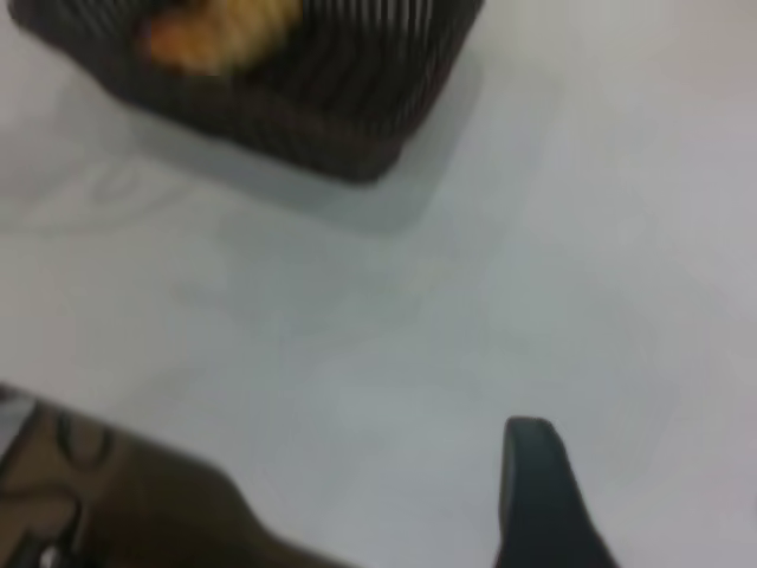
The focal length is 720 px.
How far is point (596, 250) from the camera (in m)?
0.502
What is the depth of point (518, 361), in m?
0.463
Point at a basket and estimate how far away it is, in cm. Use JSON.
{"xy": [355, 130], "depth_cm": 42.9}
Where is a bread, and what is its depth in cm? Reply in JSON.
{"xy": [219, 28], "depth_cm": 52.2}
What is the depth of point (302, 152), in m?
0.489
